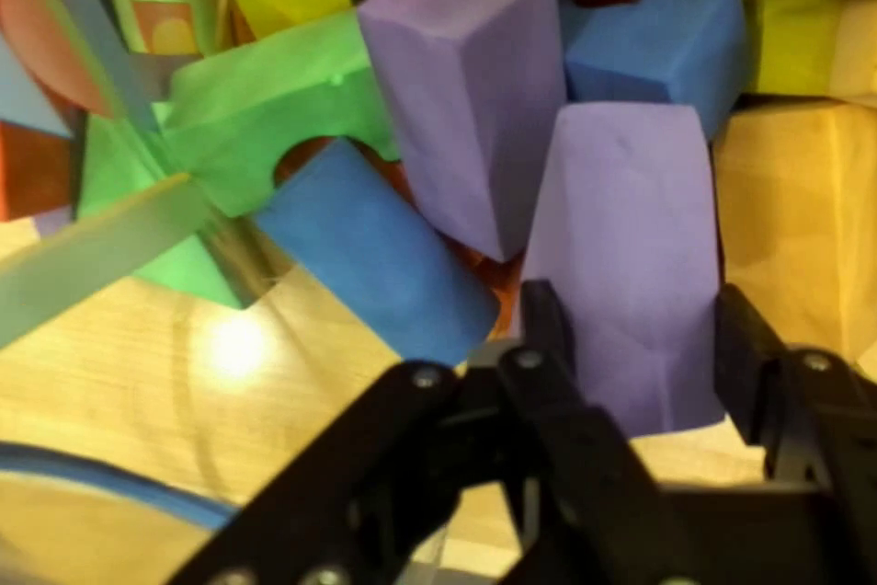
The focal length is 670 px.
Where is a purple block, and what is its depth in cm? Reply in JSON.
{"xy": [460, 25], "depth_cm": 15.5}
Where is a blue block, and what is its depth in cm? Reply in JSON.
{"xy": [341, 223], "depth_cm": 20.2}
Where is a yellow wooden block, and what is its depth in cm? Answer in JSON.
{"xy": [802, 151], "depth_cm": 19.2}
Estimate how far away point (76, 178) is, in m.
0.27
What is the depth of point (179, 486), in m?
0.34
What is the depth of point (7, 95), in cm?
13.7
